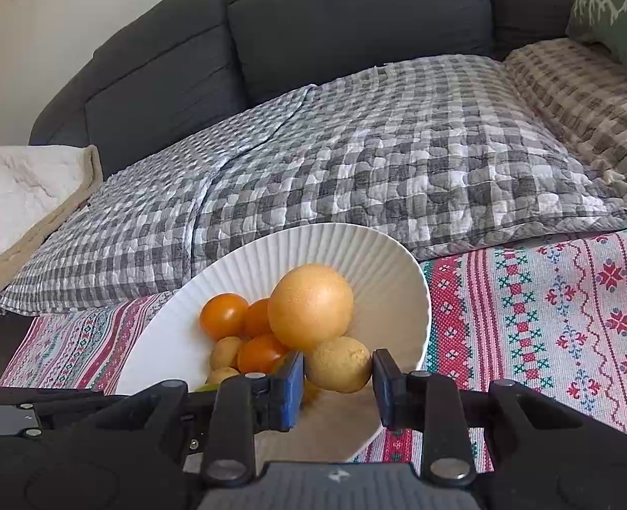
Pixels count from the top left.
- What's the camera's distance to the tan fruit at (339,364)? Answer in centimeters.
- Approximately 13.4 cm.
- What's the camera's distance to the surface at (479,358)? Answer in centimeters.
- Approximately 18.0 cm.
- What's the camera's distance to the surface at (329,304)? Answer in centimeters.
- Approximately 19.6 cm.
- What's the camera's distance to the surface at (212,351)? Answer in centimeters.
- Approximately 24.0 cm.
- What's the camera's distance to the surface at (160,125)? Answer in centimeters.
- Approximately 88.1 cm.
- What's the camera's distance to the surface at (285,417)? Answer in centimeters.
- Approximately 9.7 cm.
